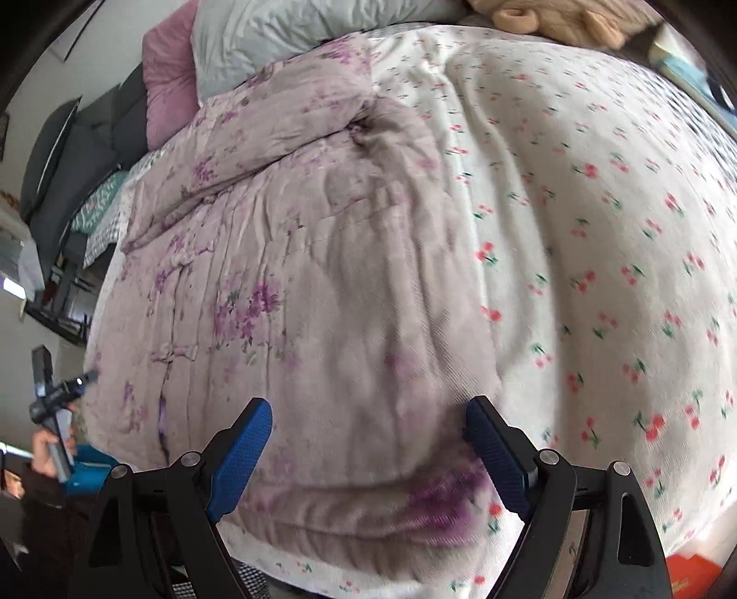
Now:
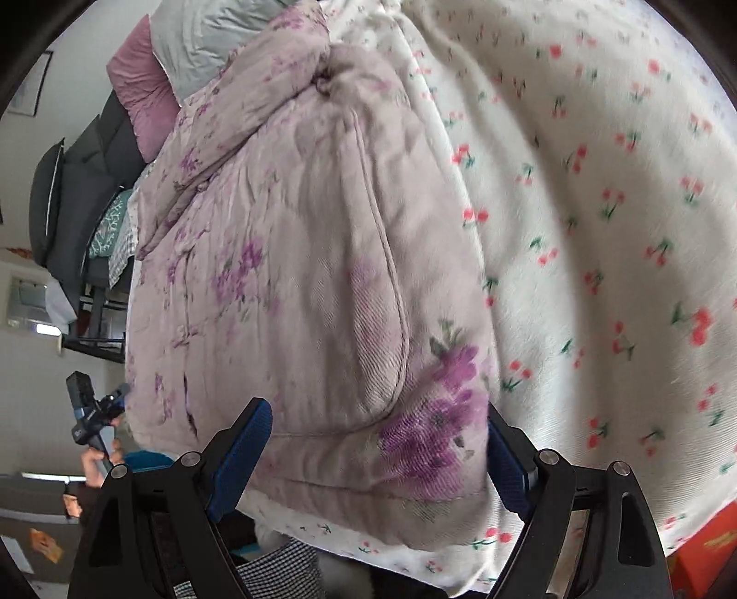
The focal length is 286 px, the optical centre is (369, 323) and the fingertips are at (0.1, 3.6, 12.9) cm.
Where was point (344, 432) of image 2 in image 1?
[365, 488]
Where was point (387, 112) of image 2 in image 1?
[432, 197]
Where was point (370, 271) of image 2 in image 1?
[414, 364]
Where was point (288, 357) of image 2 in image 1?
[303, 416]
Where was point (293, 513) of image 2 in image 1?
[270, 550]
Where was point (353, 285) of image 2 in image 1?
[396, 372]
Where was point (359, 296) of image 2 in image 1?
[403, 384]
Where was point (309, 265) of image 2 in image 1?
[338, 332]
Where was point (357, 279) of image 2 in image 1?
[401, 368]
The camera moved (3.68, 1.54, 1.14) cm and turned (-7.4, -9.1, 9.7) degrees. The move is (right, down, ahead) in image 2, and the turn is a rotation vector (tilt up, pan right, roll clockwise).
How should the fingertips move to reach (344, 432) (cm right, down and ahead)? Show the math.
Match in image 1: (365, 488)
Lens distortion: noticeable, but triangulation still works here
Without the rotation = (365, 488) rotated by (7.4, 9.1, -9.7) degrees = (433, 439)
Parallax in x = 433 - 344 = 89 px
Pixels from centre = 433 - 369 = 64 px
Depth = (focal length * move right - pixels from centre * move ahead) / parallax = (286 * 3.68 - 64 * 1.14) / 89 = (1052.48 - 72.96) / 89 = 979.52 / 89 = 11.0 cm
Right of the camera ~ -1.0 cm
Down from the camera ~ 4.4 cm
From the fingertips = (right, down, depth) - fingertips = (-1.0, 4.4, 11.0) - (0.1, 3.6, 12.9) = (-1.1, 0.8, -1.9) cm
Would the fingertips close on that exact spot? yes
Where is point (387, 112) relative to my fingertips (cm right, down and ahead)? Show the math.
Match in image 1: (432, 197)
Lens distortion: noticeable, but triangulation still works here
Without the rotation = (432, 197) rotated by (7.4, 9.1, -9.7) degrees = (460, 129)
Parallax in x = 460 - 387 = 73 px
Pixels from centre = 460 - 369 = 91 px
Depth = (focal length * move right - pixels from centre * move ahead) / parallax = (286 * 3.68 - 91 * 1.14) / 73 = (1052.48 - 103.74) / 73 = 948.74 / 73 = 13.0 cm
Right of the camera ~ 1.0 cm
Down from the camera ~ -12.0 cm
From the fingertips = (right, down, depth) - fingertips = (1.0, -12.0, 13.0) - (0.1, 3.6, 12.9) = (0.9, -15.6, 0.1) cm
Would the fingertips close on that exact spot? no
